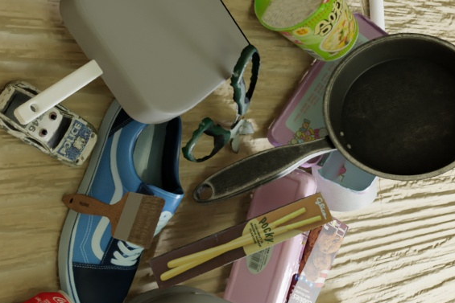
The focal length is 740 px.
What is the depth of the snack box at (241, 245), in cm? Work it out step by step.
Opposite edges: (154, 275), (327, 206)
True size parallel to the image plane ≈ 19.6 cm
Apparent size = sqrt((327 - 154)^2 + (275 - 206)^2) = 186 px
Distance from the camera = focal length * true size / apparent size = 740 * 19.6 / 186 = 78.0 cm
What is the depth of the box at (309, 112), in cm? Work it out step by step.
Opposite edges: (355, 13), (276, 146)
True size parallel to the image plane ≈ 19.2 cm
Apparent size = sqrt((355 - 276)^2 + (146 - 13)^2) = 155 px
Distance from the camera = focal length * true size / apparent size = 740 * 19.2 / 155 = 91.7 cm
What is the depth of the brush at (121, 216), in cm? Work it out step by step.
Opposite edges: (63, 195), (157, 225)
True size parallel to the image plane ≈ 9.1 cm
Apparent size = sqrt((157 - 63)^2 + (225 - 195)^2) = 99 px
Distance from the camera = focal length * true size / apparent size = 740 * 9.1 / 99 = 68.0 cm
